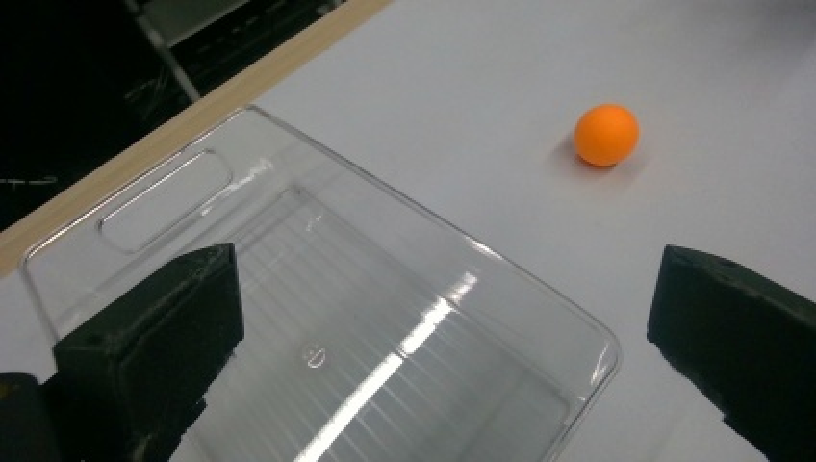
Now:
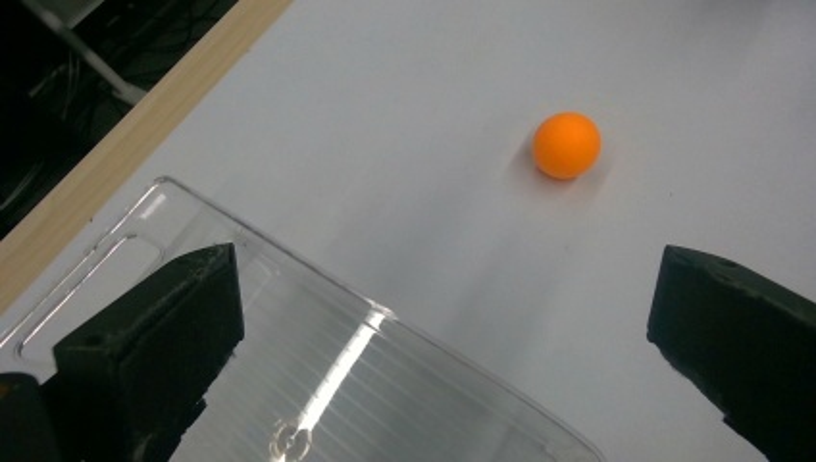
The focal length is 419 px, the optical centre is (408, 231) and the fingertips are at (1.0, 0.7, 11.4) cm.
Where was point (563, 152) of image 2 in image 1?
[603, 141]
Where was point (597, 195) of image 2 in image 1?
[633, 186]
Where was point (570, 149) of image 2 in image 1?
[610, 137]
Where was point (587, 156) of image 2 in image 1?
[626, 145]
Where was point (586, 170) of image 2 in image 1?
[624, 158]
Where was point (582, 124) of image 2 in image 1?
[622, 115]
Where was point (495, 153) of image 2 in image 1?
[539, 143]
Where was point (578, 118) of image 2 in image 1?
[618, 109]
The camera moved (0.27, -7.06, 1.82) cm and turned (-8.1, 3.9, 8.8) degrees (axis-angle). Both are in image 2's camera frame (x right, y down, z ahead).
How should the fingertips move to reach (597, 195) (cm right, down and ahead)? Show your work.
Same point in image 1: (633, 186)
Lens distortion: small
Corrected for the turn = (633, 186) rotated by (8.1, -3.9, -8.8) degrees = (590, 95)
Parallax in y = 95 - 195 = -100 px
Pixels from centre = 95 - 231 = -136 px
Depth = (focal length × move down - pixels from centre × move ahead) / parallax = (419 × (-7.06) - (-136) × 1.82) / (-100) = (-2958.14 - (-247.52)) / (-100) = -2710.62 / (-100) = 27.1 cm
Right of the camera = (x - centre x) × depth / focal length = (597 - 408) × 27.1 / 419 = 12.2 cm
Down from the camera = (y - centre y) × depth / focal length = (195 - 231) × 27.1 / 419 = -2.3 cm
Offset = (right, down, depth) - fingertips = (12.2, -2.3, 27.1) - (1.0, 0.7, 11.4) = (11.2, -3.0, 15.7) cm
Between the fingers? no
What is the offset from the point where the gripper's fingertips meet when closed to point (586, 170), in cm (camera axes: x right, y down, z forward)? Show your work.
Same point in image 1: (624, 158)
Lens distortion: small
Corrected for the turn = (624, 158) rotated by (8.1, -3.9, -8.8) degrees = (579, 68)
Parallax in y = 68 - 170 = -102 px
Pixels from centre = 68 - 231 = -163 px
Depth = (focal length × move down - pixels from centre × move ahead) / parallax = (419 × (-7.06) - (-163) × 1.82) / (-102) = (-2958.14 - (-296.66)) / (-102) = -2661.48 / (-102) = 26.1 cm
Right of the camera = (x - centre x) × depth / focal length = (586 - 408) × 26.1 / 419 = 11.1 cm
Down from the camera = (y - centre y) × depth / focal length = (170 - 231) × 26.1 / 419 = -3.8 cm
Offset = (right, down, depth) - fingertips = (11.1, -3.8, 26.1) - (1.0, 0.7, 11.4) = (10.1, -4.5, 14.7) cm
Between the fingers? no
